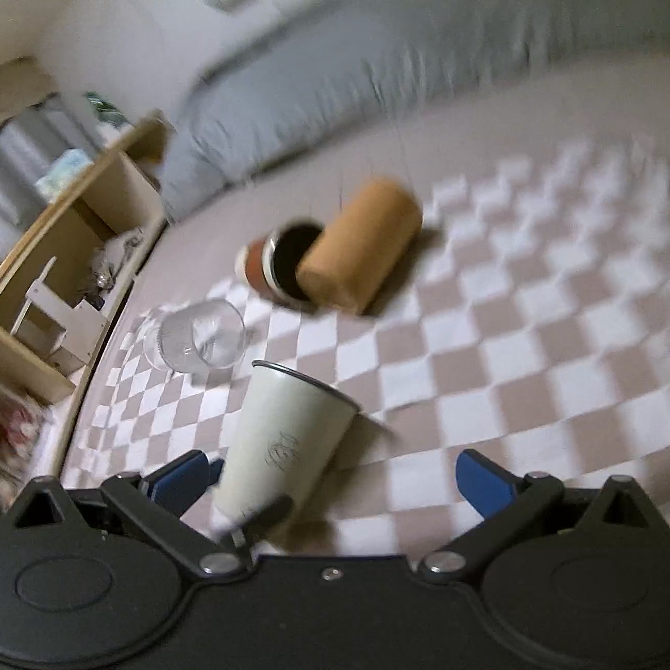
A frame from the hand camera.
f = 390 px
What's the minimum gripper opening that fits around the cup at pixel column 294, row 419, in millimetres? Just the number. 62
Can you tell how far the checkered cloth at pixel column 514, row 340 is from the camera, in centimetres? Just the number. 25.1
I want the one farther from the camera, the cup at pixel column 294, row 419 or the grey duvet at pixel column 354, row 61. grey duvet
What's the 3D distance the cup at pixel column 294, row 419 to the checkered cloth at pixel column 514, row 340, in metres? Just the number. 0.161
